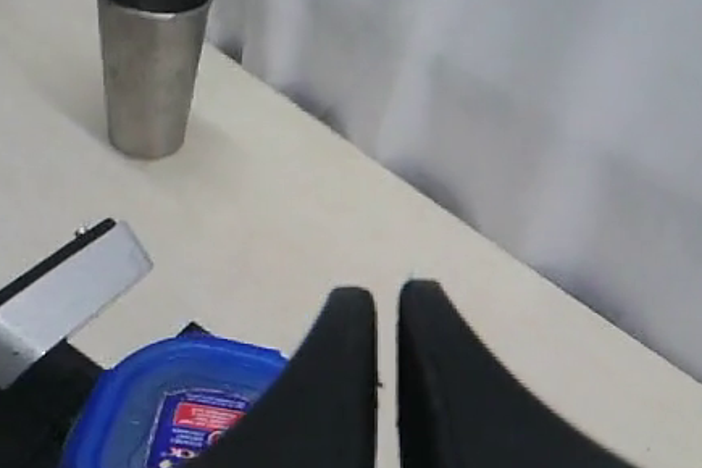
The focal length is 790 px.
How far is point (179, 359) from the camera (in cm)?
30.7
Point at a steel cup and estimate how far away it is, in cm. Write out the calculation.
Location: (150, 50)
Edge pixels: (102, 57), (199, 57)
Size in pixels = 199 - 102 = 97 px
True size ≈ 7.6 cm
Distance from the camera = focal length · true size / size in pixels = 790 · 7.6 / 97 = 61.9 cm
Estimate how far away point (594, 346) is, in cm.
64.1
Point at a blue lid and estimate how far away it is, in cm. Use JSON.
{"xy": [171, 422], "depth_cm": 29.7}
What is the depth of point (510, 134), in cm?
66.3
